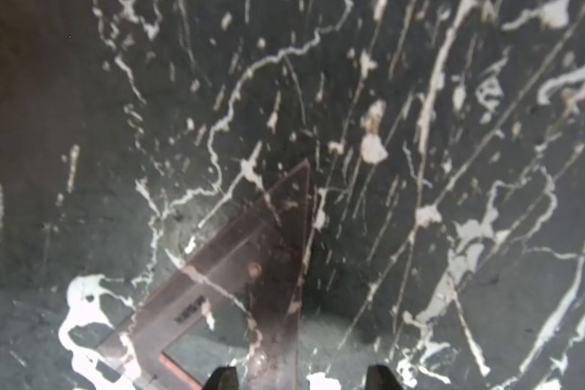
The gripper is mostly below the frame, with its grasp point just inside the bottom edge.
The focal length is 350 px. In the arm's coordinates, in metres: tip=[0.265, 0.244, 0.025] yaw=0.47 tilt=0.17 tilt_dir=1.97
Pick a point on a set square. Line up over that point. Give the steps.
Set square: at (207, 295)
Going straight down, the gripper lands at: (305, 342)
Gap right in the picture ~ -0.029 m
Gap up in the picture ~ 0.016 m
Picture right, in the arm's axes = (cos(yaw), sin(yaw)) = (cos(0.47), sin(0.47)) = (0.892, 0.453)
Picture up, in the arm's axes = (-sin(yaw), cos(yaw)) = (-0.453, 0.892)
Move = gap right * picture right + gap up * picture up = -0.029 * (0.892, 0.453) + 0.016 * (-0.453, 0.892) = (-0.033, 0.001) m
New position = tip + move = (0.265, 0.244) + (-0.033, 0.001) = (0.232, 0.245) m
Length of the move = sqrt((-0.033)**2 + 0.001**2) = 0.033 m
Lined up to begin with (within 0.02 m)? 0.033 >= 0.02, so no
